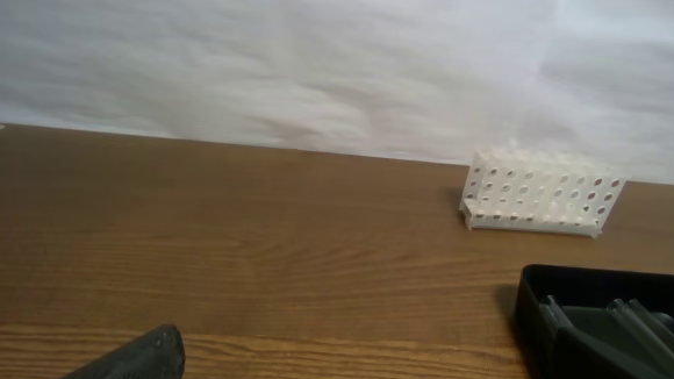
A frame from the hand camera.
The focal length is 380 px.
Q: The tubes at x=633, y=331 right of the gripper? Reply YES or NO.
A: YES
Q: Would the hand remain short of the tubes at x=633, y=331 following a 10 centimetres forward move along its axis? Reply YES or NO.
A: YES
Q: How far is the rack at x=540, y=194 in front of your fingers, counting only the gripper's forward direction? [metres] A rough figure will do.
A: 0.36 metres
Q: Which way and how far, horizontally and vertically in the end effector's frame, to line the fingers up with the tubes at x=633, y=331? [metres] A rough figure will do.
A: 0.24 metres right and 0.18 metres down
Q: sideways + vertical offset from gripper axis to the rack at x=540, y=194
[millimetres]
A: 206 millimetres right and 112 millimetres down
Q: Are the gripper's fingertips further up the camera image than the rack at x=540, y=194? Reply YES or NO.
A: NO
